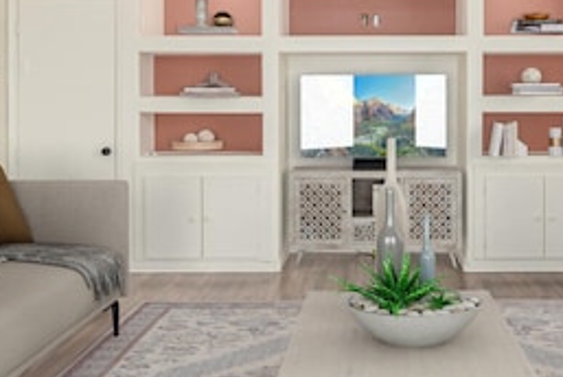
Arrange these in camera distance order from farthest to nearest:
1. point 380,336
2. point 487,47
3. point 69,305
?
point 487,47 > point 69,305 > point 380,336

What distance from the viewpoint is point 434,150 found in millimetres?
6060

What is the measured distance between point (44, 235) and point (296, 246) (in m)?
2.10

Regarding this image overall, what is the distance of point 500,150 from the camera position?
5.48m

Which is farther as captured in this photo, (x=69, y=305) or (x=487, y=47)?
(x=487, y=47)

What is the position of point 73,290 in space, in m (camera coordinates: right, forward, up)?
(-0.85, 3.74, -0.41)

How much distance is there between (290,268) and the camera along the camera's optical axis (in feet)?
18.9

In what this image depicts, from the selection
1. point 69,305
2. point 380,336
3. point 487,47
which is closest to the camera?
point 380,336

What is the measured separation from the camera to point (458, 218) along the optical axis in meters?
5.83

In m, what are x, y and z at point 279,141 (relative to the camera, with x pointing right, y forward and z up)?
(-0.01, 5.63, 0.31)

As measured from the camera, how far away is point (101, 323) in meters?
4.57

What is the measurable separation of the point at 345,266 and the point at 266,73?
139 cm

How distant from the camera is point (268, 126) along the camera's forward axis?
5.57 metres

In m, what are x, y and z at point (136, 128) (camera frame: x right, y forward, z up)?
(-0.92, 5.66, 0.40)

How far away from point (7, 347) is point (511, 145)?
11.3 feet

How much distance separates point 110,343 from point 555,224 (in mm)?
2902

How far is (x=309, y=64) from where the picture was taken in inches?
244

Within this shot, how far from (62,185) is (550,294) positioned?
276cm

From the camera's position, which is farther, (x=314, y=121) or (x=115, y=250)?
(x=314, y=121)

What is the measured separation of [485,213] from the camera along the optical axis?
5533 mm

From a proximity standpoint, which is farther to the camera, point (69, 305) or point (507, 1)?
point (507, 1)

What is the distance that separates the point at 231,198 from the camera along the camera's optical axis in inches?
223

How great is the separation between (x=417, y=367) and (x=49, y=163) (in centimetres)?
387
